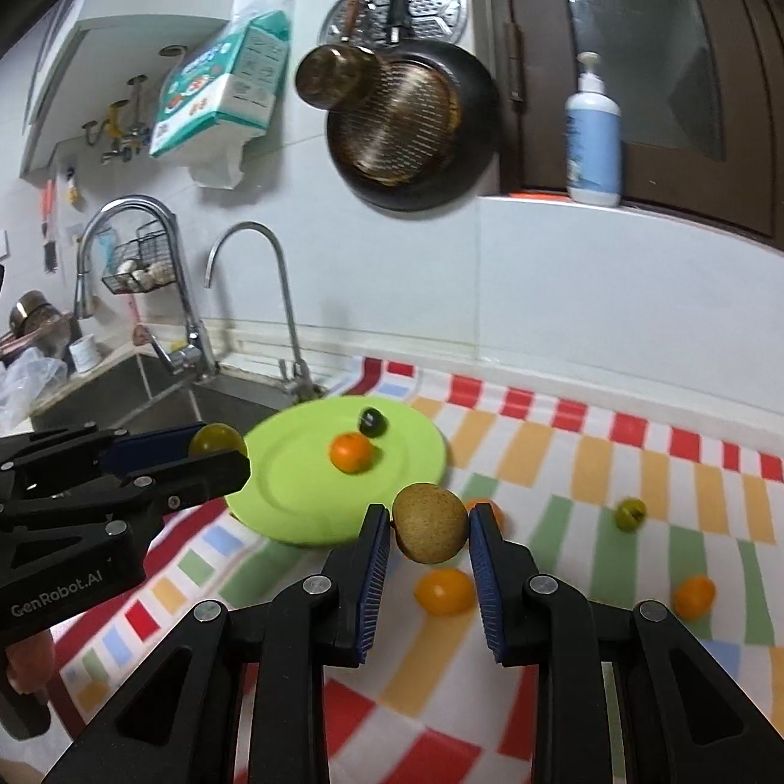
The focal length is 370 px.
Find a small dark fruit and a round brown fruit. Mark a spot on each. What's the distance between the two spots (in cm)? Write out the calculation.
Small dark fruit: pixel (373, 422), depth ≈ 38.6 cm
Round brown fruit: pixel (429, 523), depth ≈ 10.9 cm
Gap in the image plane ≈ 6.3 cm
Depth gap = 38.6 - 10.9 = 27.7 cm
Total distance = sqrt(gap in the image plane^2 + depth gap^2) = sqrt(6.3^2 + 27.7^2) = 28.4 cm
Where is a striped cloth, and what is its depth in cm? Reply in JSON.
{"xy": [604, 542], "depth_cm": 26.9}
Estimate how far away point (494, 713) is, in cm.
16.4
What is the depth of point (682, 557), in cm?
24.3
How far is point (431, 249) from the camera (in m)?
0.421
